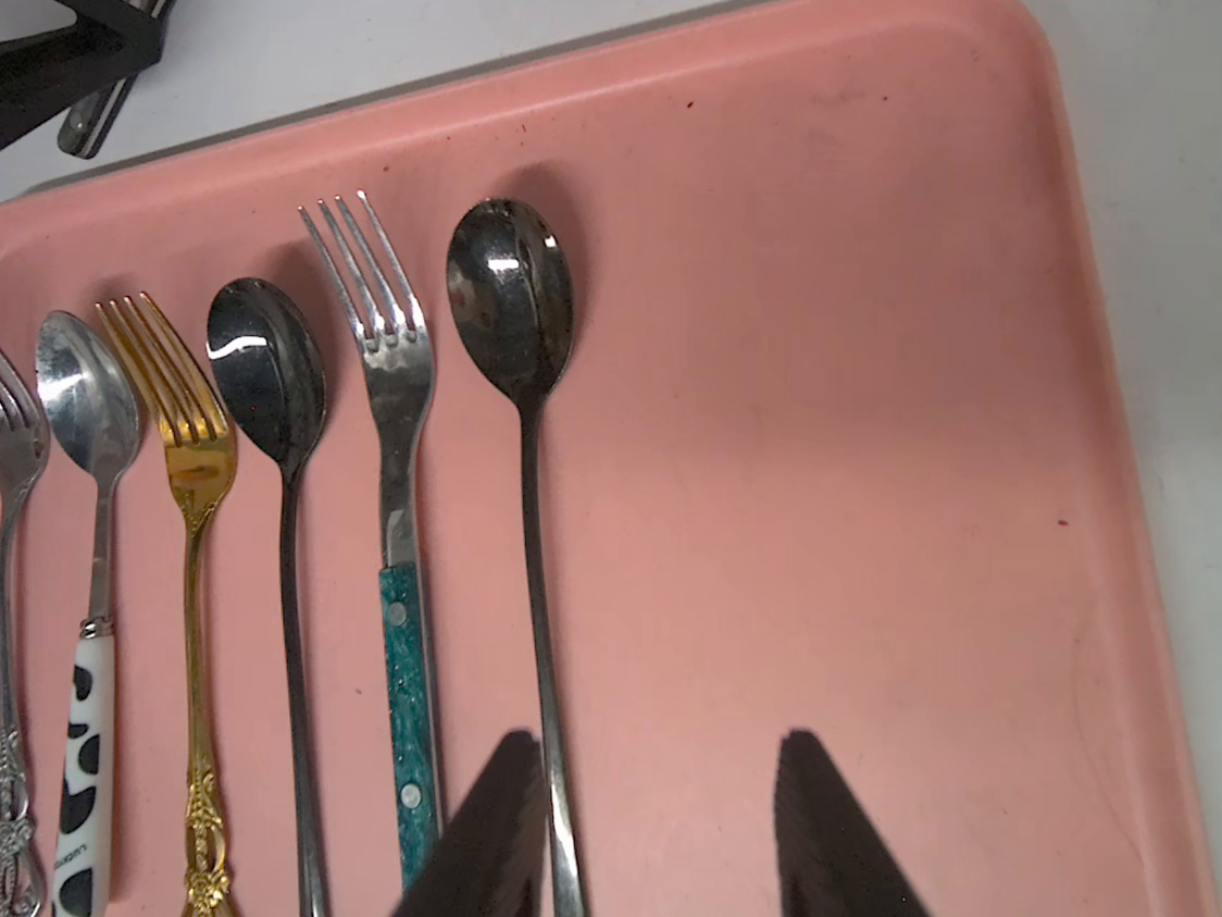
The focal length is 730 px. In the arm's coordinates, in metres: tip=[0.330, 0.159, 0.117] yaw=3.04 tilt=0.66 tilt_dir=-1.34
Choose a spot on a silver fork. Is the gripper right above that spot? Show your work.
Silver fork: at (17, 438)
Where the gripper would land: (752, 621)
Gap right in the image: about -0.264 m
Gap up in the image: about 0.047 m
Image right, in the arm's axes = (cos(yaw), sin(yaw)) = (cos(3.04), sin(3.04)) = (-0.995, 0.101)
Image up, in the arm's axes = (-sin(yaw), cos(yaw)) = (-0.101, -0.995)
Move = gap right * image right + gap up * image up = -0.264 * (-0.995, 0.101) + 0.047 * (-0.101, -0.995) = (0.258, -0.073) m
Goal = tip + move = (0.330, 0.159) + (0.258, -0.073) = (0.588, 0.086) m
Length of the move = sqrt(0.258^2 + (-0.073)^2) = 0.268 m
Lined up (within 0.02 m)? 0.268 >= 0.02, so no
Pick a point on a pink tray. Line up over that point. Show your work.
Pink tray: at (844, 516)
Where the gripper would land: (752, 621)
Gap right in the image: about 0.024 m
Gap up in the image: about 0.027 m
Image right, in the arm's axes = (cos(yaw), sin(yaw)) = (cos(3.04), sin(3.04)) = (-0.995, 0.101)
Image up, in the arm's axes = (-sin(yaw), cos(yaw)) = (-0.101, -0.995)
Move = gap right * image right + gap up * image up = 0.024 * (-0.995, 0.101) + 0.027 * (-0.101, -0.995) = (-0.027, -0.024) m
Goal = tip + move = (0.330, 0.159) + (-0.027, -0.024) = (0.303, 0.135) m
Length of the move = sqrt((-0.027)^2 + (-0.024)^2) = 0.036 m
Lined up to begin with (within 0.02 m)? 0.036 >= 0.02, so no
